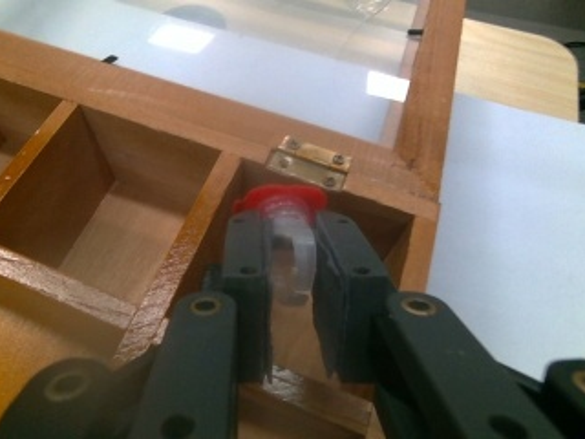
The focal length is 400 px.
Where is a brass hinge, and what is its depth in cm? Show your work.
Position in the image: (302, 160)
Opposite edges: (272, 150), (345, 175)
Apparent size = √((345 - 272)² + (175 - 150)²) = 77 px
Actual size ≈ 2.5 cm
Depth = focal length × actual size / apparent size = 400 × 2.5 / 77 = 13.0 cm
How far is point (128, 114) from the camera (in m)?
0.139
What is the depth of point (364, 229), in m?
0.135
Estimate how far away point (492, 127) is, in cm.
20.1
